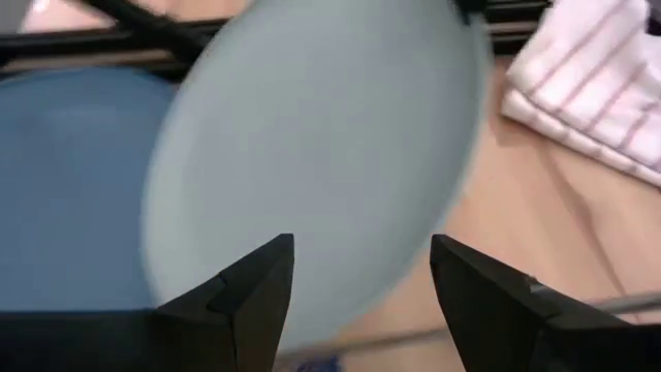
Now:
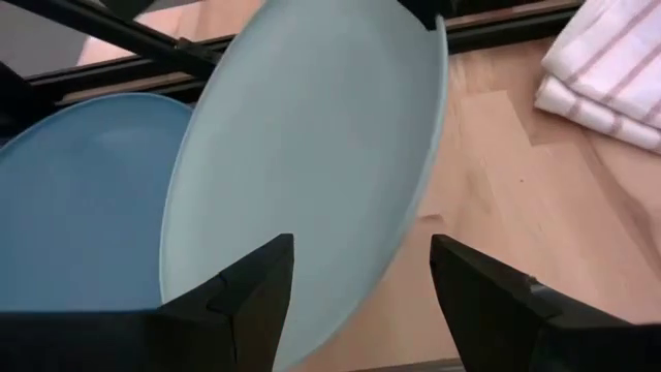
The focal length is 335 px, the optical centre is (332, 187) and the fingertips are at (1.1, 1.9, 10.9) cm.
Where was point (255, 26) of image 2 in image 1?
[254, 12]
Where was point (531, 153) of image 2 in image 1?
[498, 153]
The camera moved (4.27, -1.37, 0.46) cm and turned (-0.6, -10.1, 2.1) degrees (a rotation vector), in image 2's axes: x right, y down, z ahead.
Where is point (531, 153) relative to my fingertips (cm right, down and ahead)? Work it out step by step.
Same point in image 1: (498, 153)
Lens distortion: small
Corrected for the turn = (498, 153) rotated by (0.6, 10.1, -2.1) degrees = (578, 137)
Shift in x = 578 - 531 = 47 px
Pixels from centre = 578 - 332 = 246 px
Depth = (focal length * move right - pixels from centre * move ahead) / shift = (335 * 4.27 - 246 * 0.46) / 47 = (1430.45 - 113.16) / 47 = 1317.29 / 47 = 28.0 cm
Right of the camera: about 16.8 cm
Down from the camera: about -2.9 cm
From the fingertips = (right, down, depth) - fingertips = (16.8, -2.9, 28.0) - (1.1, 1.9, 10.9) = (15.7, -4.8, 17.1) cm
Between the fingers? no
